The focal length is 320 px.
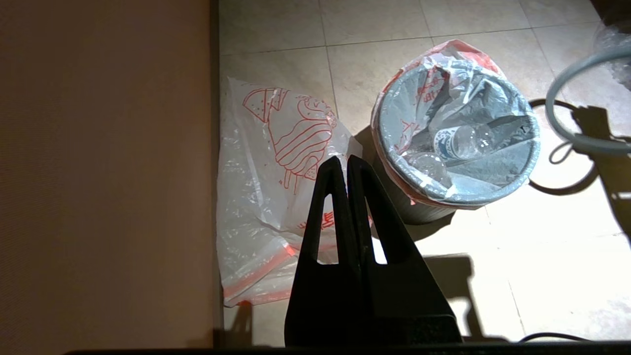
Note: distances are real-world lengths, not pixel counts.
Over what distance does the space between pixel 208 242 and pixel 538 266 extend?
27.55 inches

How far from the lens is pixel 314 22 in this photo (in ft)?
3.147

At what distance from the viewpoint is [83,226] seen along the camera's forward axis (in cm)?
22.7

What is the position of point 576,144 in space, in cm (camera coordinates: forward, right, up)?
(80.9, 66.2, 9.5)

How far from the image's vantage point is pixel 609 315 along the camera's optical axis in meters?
0.672

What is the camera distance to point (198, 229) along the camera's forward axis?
0.502 meters

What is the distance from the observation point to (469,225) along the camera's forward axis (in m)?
0.740

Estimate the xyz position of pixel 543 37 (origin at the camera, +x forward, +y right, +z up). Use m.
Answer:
(0.943, 0.673, 0.428)

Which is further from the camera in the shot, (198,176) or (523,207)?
(523,207)

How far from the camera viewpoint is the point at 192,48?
61.3cm

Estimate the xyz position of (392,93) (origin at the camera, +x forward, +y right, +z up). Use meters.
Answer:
(0.509, 0.121, 0.140)

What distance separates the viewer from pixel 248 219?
0.616 metres

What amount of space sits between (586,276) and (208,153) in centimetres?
84.5

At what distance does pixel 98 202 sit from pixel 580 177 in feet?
3.194

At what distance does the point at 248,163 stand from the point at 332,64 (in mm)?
421

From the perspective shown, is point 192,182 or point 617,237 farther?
point 617,237

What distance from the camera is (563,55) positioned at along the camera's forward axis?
0.915 m

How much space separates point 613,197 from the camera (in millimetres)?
759

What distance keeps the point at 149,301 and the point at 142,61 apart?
26.7cm

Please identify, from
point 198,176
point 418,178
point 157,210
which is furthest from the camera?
point 198,176

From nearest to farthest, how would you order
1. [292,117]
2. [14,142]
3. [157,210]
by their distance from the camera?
[14,142]
[157,210]
[292,117]

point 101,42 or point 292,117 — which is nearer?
point 101,42

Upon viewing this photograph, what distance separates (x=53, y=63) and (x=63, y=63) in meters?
0.012
